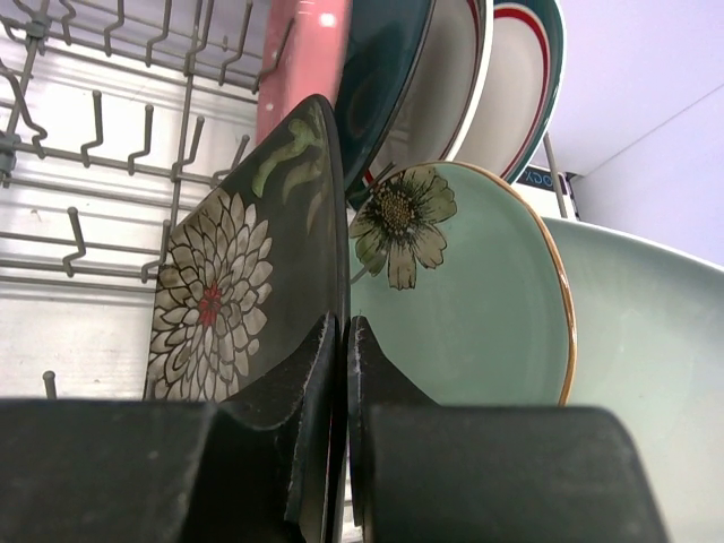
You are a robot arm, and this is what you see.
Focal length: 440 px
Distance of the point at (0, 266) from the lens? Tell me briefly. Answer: The depth is 28.7 cm.
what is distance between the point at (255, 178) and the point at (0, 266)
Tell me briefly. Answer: Approximately 20.3 cm.
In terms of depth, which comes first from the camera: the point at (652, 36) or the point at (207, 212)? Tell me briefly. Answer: the point at (207, 212)
